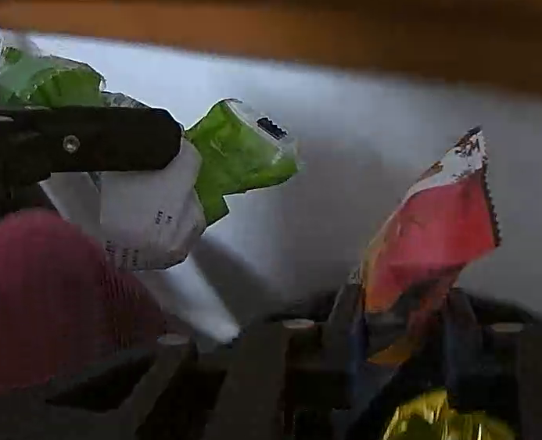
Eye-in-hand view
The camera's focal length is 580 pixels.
Depth comparison of the surface at (49, 30) and the surface at (516, 68): the farther is the surface at (49, 30).
In camera coordinates, the surface at (217, 263) has a depth of 63.1 cm.
When the surface at (228, 380) and the surface at (181, 111) are compared by camera distance, the farther is the surface at (181, 111).
The estimated distance from the surface at (217, 263) to the surface at (181, 111) is 23.1 cm.
Looking through the camera, the surface at (261, 99) is about 36.4 cm away.
